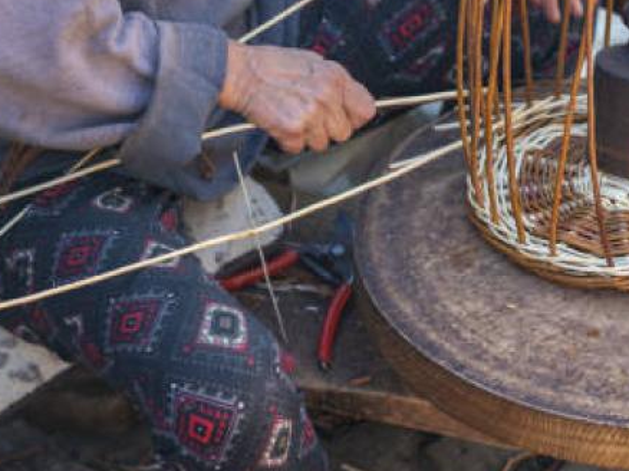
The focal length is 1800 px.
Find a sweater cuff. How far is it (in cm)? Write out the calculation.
Position in the image: (178, 98)
Edges: (150, 175), (206, 25)
Apparent span = √((206 - 150)² + (175 - 25)²) = 160 px
True span ≈ 11.7 cm
Depth = focal length · true span / apparent span = 1800 · 11.7 / 160 = 131.6 cm
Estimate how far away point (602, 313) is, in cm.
131.3
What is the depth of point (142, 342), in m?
1.308
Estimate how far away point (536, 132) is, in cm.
146.6
